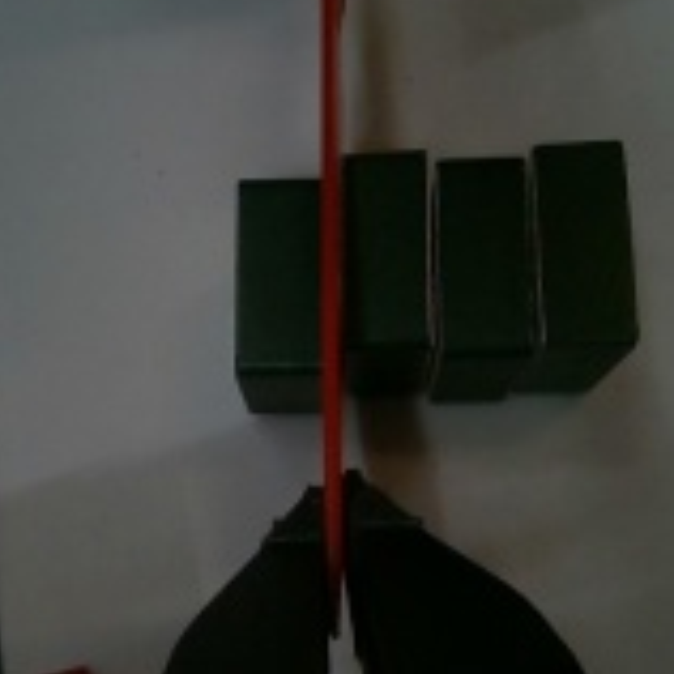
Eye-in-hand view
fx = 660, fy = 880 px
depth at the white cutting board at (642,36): 19 centimeters.
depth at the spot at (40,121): 20 centimeters.
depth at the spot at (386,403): 17 centimeters.
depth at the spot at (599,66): 19 centimeters.
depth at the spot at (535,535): 16 centimeters.
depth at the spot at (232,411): 17 centimeters.
